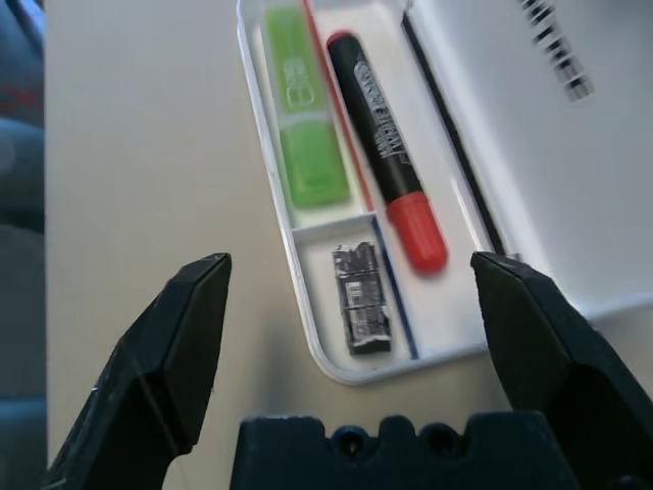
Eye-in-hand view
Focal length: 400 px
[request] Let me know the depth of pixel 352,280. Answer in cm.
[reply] 15.7cm.
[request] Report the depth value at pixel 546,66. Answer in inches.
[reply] 5.6in.
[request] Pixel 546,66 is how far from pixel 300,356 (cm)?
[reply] 13.9cm.
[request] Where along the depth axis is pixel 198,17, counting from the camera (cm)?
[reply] 21.8cm.
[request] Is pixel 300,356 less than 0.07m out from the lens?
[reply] No.
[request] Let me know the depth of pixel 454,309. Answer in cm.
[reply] 16.1cm.
